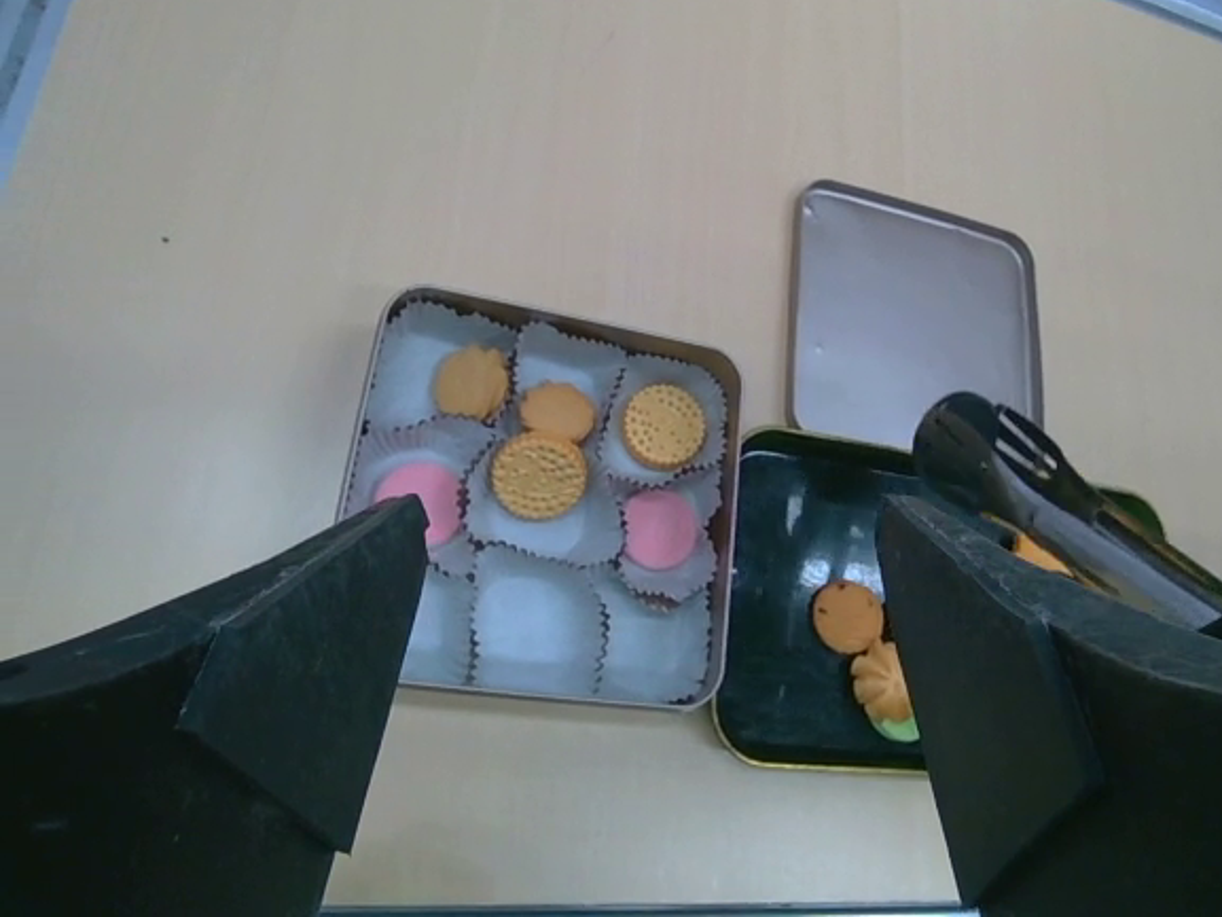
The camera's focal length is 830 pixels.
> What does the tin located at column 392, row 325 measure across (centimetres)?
19.2 centimetres.
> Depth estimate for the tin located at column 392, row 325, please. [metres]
0.409 metres.
